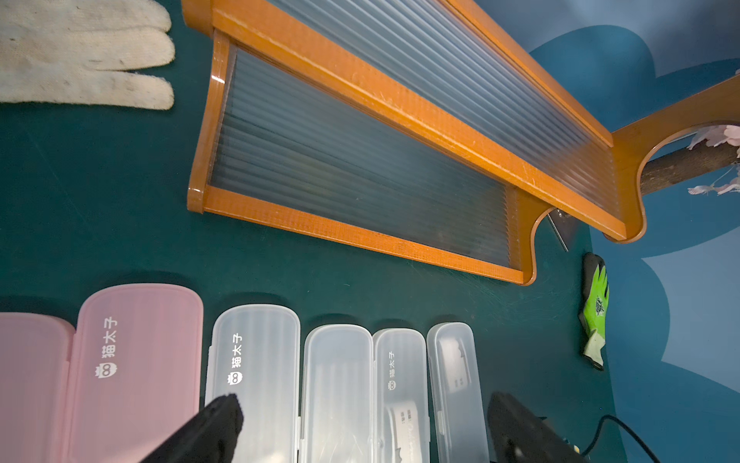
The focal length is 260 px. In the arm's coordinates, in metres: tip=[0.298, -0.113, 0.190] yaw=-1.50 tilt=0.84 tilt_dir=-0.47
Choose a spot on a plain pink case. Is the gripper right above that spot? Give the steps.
Plain pink case: at (132, 404)
Where the gripper would land: (274, 349)
Error right in the picture: about -0.093 m
Error up in the picture: about -0.028 m
Picture right, in the arm's axes = (cos(yaw), sin(yaw)) = (cos(-1.50), sin(-1.50)) = (0.071, -0.997)
Picture up, in the arm's axes = (-sin(yaw), cos(yaw)) = (0.997, 0.071)
Move = error right * picture right + error up * picture up = -0.093 * (0.071, -0.997) + (-0.028) * (0.997, 0.071) = (-0.035, 0.091) m
Target = tip + move = (0.298, -0.113) + (-0.035, 0.091) = (0.263, -0.022) m
Distance to move = sqrt((-0.035)^2 + 0.091^2) = 0.097 m
Lined up (within 0.02 m)? 0.097 >= 0.02, so no
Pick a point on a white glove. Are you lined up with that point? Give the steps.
White glove: at (70, 44)
Where the gripper would land: (274, 349)
Error right in the picture: about -0.167 m
Error up in the picture: about 0.220 m
Picture right, in the arm's axes = (cos(yaw), sin(yaw)) = (cos(-1.50), sin(-1.50)) = (0.071, -0.997)
Picture up, in the arm's axes = (-sin(yaw), cos(yaw)) = (0.997, 0.071)
Move = error right * picture right + error up * picture up = -0.167 * (0.071, -0.997) + 0.220 * (0.997, 0.071) = (0.207, 0.182) m
Target = tip + move = (0.298, -0.113) + (0.207, 0.182) = (0.505, 0.069) m
Distance to move = sqrt(0.207^2 + 0.182^2) = 0.276 m
Lined up (within 0.02 m)? 0.276 >= 0.02, so no
